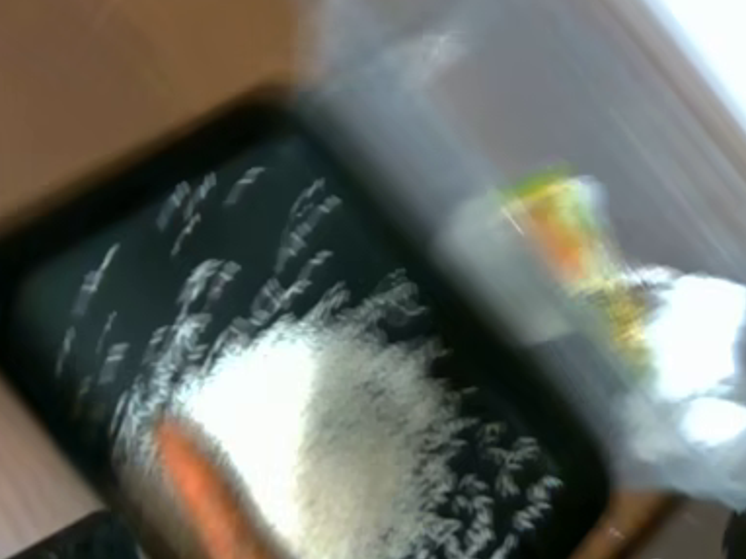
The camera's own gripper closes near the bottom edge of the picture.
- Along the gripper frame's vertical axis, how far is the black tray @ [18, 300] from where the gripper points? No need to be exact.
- Down by 4cm
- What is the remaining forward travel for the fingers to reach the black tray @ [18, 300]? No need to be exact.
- Roughly 18cm
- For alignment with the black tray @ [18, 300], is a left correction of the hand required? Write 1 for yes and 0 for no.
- 1
